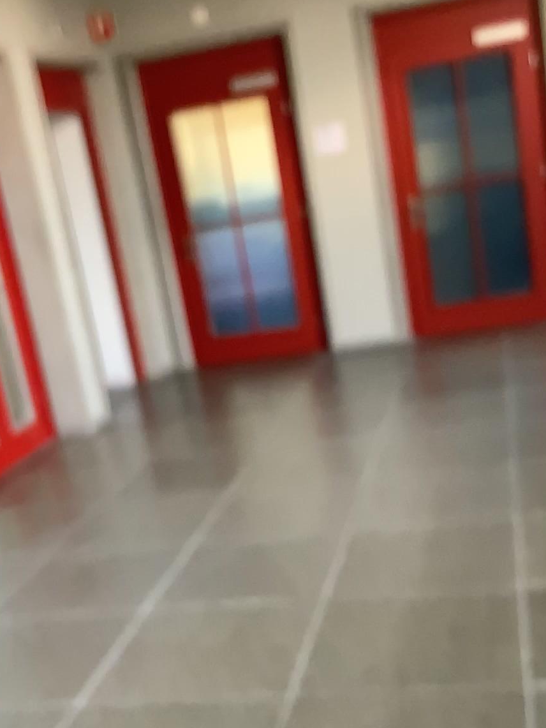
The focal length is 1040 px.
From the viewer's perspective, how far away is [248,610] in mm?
3670

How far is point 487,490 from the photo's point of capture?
14.7 ft

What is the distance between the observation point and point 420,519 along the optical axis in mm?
4264

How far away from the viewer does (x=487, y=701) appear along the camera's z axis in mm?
2823

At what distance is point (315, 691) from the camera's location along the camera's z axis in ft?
9.96

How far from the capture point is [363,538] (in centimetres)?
416

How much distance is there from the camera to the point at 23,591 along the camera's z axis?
4.22 metres
